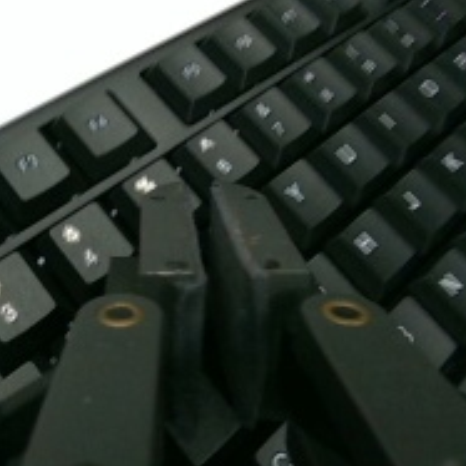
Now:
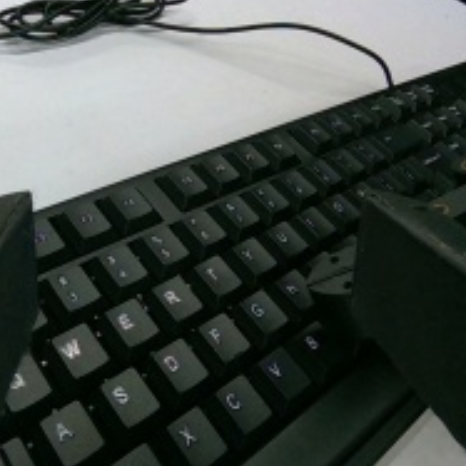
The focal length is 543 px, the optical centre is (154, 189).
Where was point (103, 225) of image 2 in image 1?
[56, 172]
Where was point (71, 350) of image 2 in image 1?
hidden
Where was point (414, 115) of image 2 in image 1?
out of view
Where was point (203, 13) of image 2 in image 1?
out of view
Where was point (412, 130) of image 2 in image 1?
out of view
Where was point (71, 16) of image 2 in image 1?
out of view
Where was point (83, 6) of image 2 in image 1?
out of view
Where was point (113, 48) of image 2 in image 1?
out of view
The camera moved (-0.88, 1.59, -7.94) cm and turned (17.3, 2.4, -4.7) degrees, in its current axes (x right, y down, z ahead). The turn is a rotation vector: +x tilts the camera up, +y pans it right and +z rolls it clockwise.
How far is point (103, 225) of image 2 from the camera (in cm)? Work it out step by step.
Same point in image 1: (56, 172)
Lens distortion: small
Without the rotation = (56, 172) rotated by (-17.3, -2.4, 4.7) degrees = (23, 331)
Parallax in y = 331 - 225 = 106 px
Pixels from centre = 331 - 189 = 142 px
Depth = (focal length * move down - pixels from centre * move ahead) / parallax = (543 * 1.59 - 142 * (-7.94)) / 106 = (863.37 - (-1127.48)) / 106 = 1990.85 / 106 = 18.8 cm
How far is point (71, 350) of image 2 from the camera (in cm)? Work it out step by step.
Same point in image 1: hidden, so can't triangulate
Depth ≈ 15.5 cm
